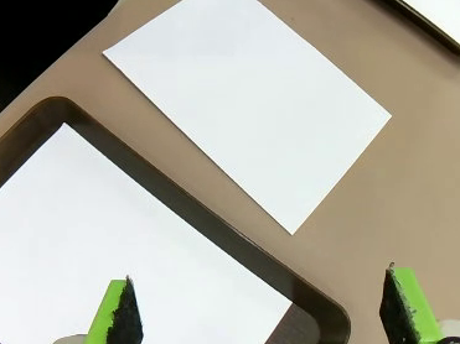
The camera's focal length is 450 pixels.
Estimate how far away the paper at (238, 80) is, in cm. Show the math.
Real span ≈ 28.9 cm
Edge pixels: (165, 12), (341, 175)
Apparent span = √((341 − 165)² + (175 − 12)²) = 240 px
Distance from the camera = focal length × real span ÷ apparent span = 450 × 28.9 ÷ 240 = 54.2 cm
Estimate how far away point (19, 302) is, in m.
0.365
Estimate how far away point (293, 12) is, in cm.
57.8
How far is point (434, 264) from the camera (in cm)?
47.8
